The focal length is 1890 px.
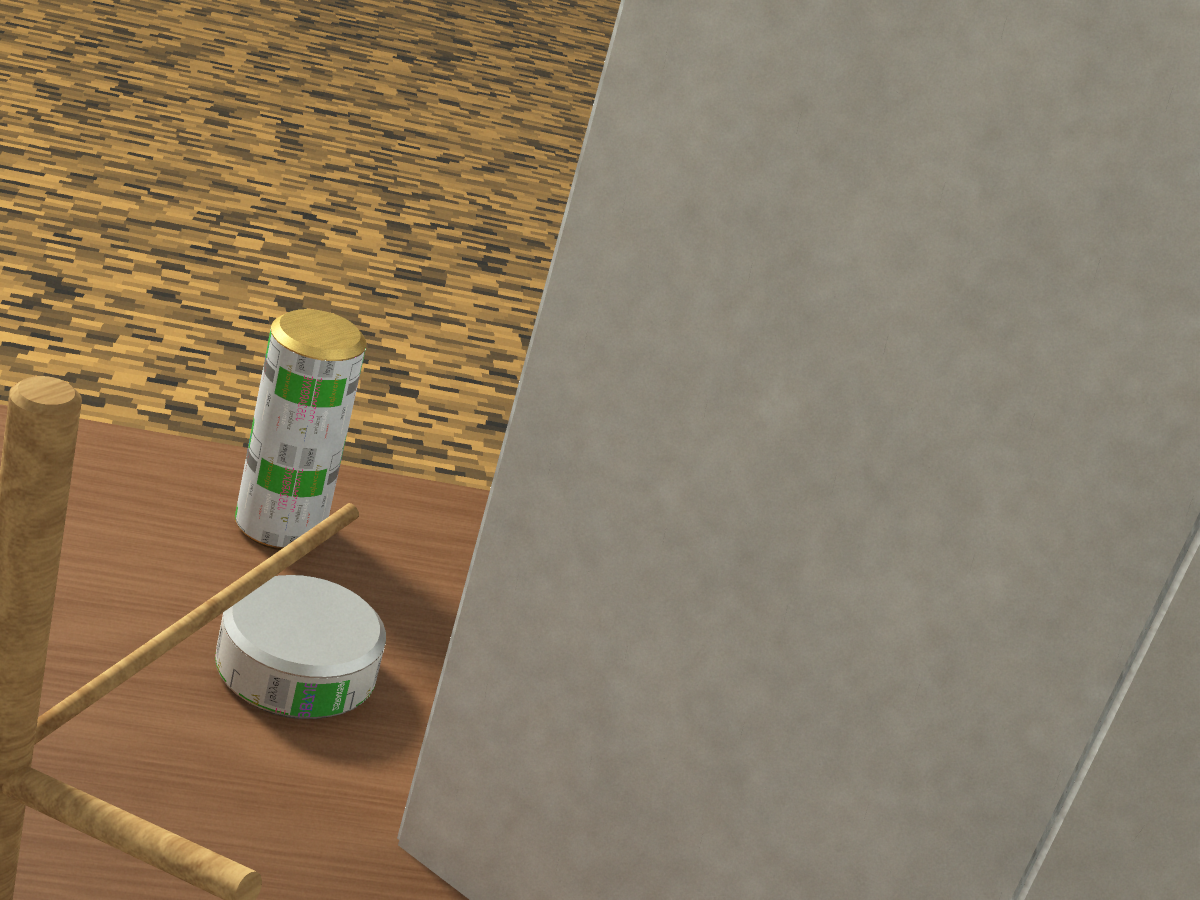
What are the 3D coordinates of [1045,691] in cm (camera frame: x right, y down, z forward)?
(16.0, 8.7, 67.8)

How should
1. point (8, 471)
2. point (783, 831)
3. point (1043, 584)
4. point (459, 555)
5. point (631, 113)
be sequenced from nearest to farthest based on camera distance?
point (8, 471), point (1043, 584), point (631, 113), point (783, 831), point (459, 555)

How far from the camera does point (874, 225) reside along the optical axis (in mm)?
667

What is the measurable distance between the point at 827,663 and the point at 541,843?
18.9 cm

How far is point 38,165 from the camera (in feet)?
11.145

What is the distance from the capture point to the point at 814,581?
0.723m

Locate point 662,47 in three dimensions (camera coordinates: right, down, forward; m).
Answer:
(0.023, -0.148, 0.698)

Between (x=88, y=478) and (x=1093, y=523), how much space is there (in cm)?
65.1

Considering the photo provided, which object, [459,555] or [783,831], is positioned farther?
[459,555]

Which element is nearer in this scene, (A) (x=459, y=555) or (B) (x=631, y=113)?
(B) (x=631, y=113)

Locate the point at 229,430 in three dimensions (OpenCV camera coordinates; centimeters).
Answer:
(-54.7, -2.9, 279.4)

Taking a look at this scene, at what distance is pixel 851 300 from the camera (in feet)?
2.233

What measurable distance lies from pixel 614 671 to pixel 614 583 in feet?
0.132

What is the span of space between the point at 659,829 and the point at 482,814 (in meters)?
0.100

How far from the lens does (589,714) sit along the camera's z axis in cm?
81.0

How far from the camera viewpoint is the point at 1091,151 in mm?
614

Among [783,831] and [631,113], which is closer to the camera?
[631,113]

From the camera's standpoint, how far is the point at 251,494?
1075mm

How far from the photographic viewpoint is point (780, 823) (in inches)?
30.12

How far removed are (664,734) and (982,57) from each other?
1.026 feet

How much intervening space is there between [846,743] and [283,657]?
1.092 feet

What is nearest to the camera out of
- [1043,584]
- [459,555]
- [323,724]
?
[1043,584]

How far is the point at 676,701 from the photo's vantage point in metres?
0.780
